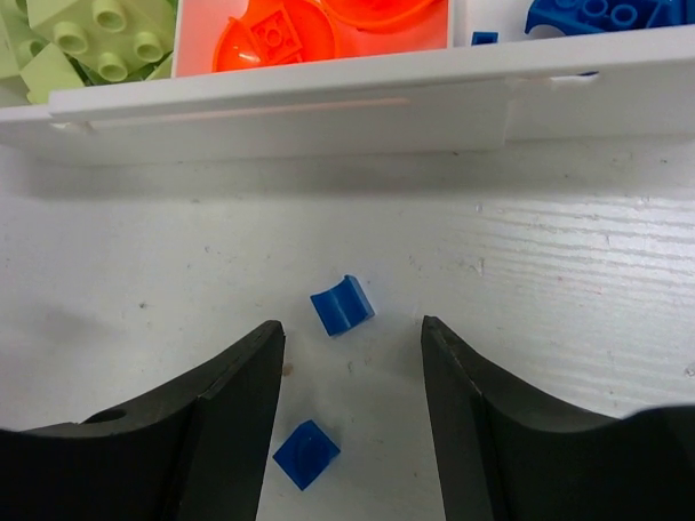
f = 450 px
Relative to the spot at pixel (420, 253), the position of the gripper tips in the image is lower.
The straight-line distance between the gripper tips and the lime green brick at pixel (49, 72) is 14.5 cm.
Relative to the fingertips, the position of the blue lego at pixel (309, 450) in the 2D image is lower.
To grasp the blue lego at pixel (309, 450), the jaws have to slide left.
